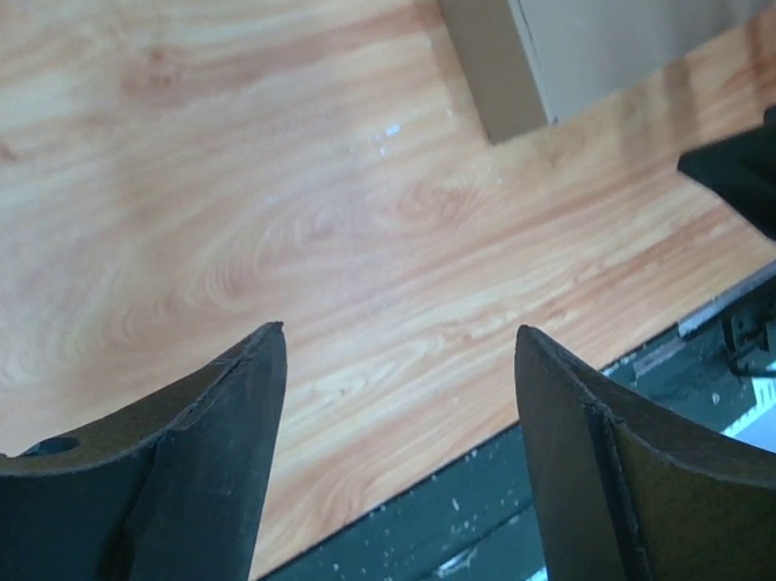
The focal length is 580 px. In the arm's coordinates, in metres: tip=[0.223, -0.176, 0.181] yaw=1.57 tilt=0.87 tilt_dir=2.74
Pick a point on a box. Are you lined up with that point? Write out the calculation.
Box: pixel (571, 12)
Going straight down, the gripper lands at: (261, 267)
Gap right in the image ≈ 0.148 m
Gap up in the image ≈ 0.134 m
Image right, in the arm's axes = (cos(yaw), sin(yaw)) = (cos(1.57), sin(1.57)) = (0.001, 1.000)
Image up, in the arm's axes = (-sin(yaw), cos(yaw)) = (-1.000, 0.001)
Move = gap right * image right + gap up * image up = 0.148 * (0.001, 1.000) + 0.134 * (-1.000, 0.001) = (-0.134, 0.148) m
Target = tip + move = (0.223, -0.176) + (-0.134, 0.148) = (0.089, -0.028) m
Length of the move = sqrt((-0.134)^2 + 0.148^2) = 0.200 m
Lined up (within 0.02 m)? 0.200 >= 0.02, so no
